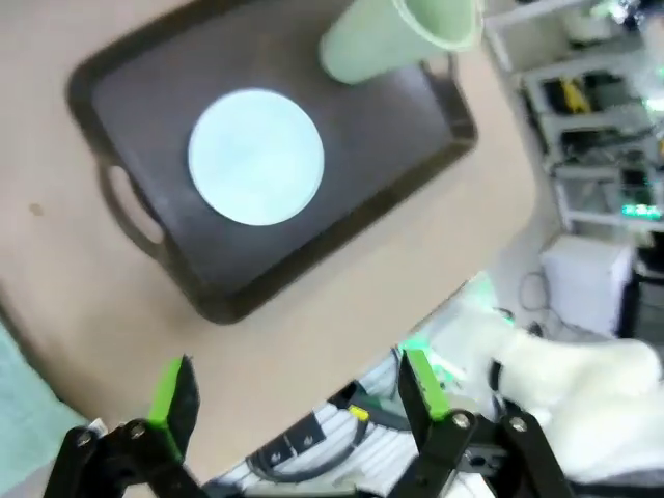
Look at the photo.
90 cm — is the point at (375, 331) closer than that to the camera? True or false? True
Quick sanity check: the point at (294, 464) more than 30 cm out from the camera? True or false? True
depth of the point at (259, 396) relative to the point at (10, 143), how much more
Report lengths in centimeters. 14.2 cm
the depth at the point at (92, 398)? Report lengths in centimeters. 32.6 cm
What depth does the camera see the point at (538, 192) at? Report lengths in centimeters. 187.6 cm
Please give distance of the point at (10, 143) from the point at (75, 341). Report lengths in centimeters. 20.7 cm
